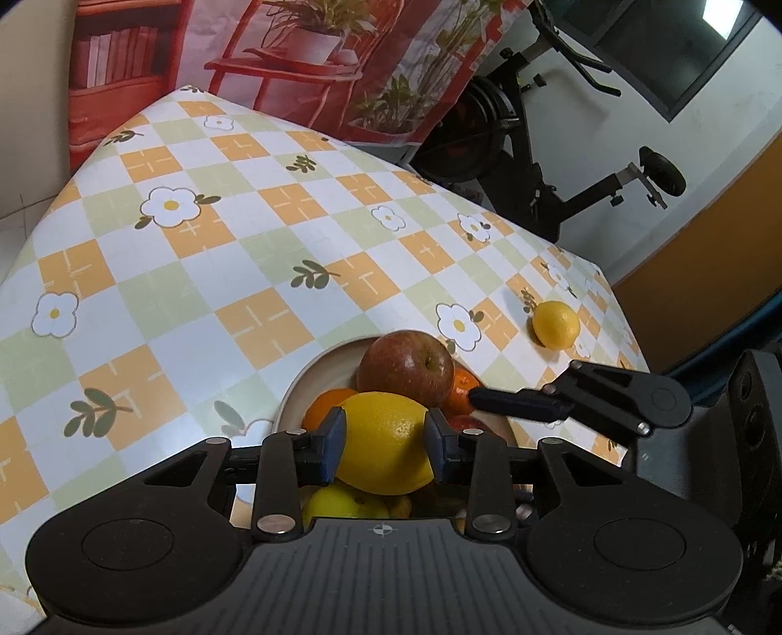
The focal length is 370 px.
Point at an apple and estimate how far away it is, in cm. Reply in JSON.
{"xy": [411, 365], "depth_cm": 22.0}
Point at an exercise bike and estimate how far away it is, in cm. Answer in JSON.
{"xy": [465, 148], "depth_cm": 130.4}
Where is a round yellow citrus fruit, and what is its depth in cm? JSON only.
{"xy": [384, 457], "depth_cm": 14.7}
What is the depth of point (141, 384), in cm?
18.9
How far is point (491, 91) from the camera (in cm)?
112.2
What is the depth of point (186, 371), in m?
0.209
